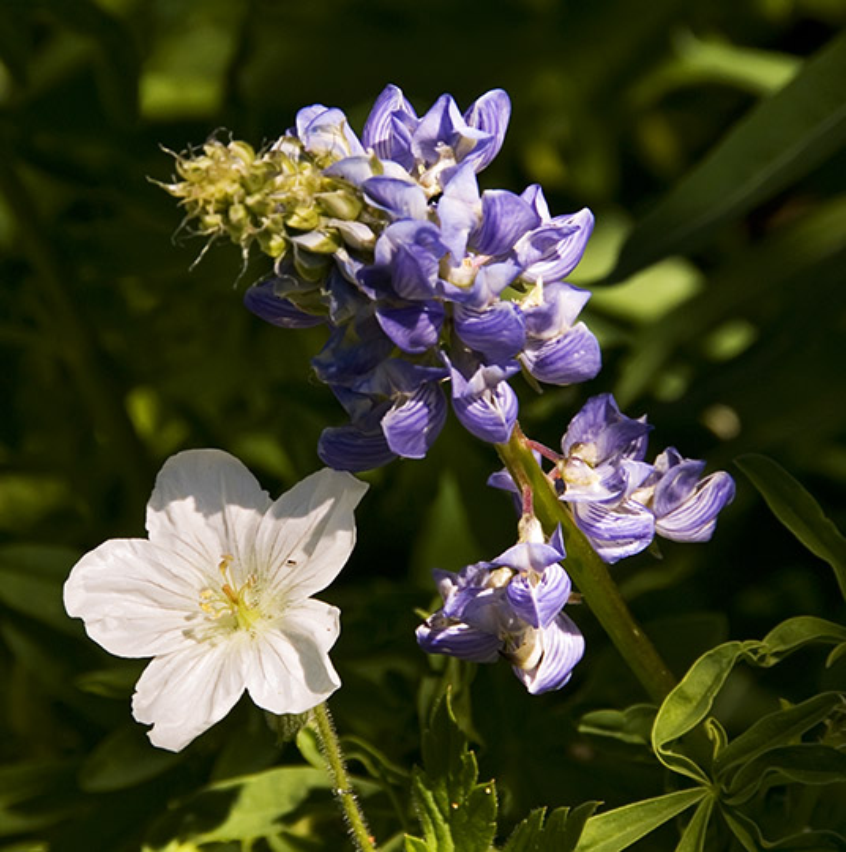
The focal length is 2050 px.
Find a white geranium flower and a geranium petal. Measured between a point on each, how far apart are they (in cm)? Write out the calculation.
White geranium flower: at (223, 592), depth ≈ 21.1 cm
Geranium petal: at (134, 597), depth ≈ 20.8 cm
Offset across the image ≈ 0.9 cm
Depth offset = 21.1 - 20.8 = 0.3 cm
Total distance = sqrt(offset across the image^2 + depth offset^2) = sqrt(0.9^2 + 0.3^2) = 0.9 cm
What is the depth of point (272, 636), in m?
0.207
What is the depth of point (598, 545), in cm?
19.9
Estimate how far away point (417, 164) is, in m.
0.196
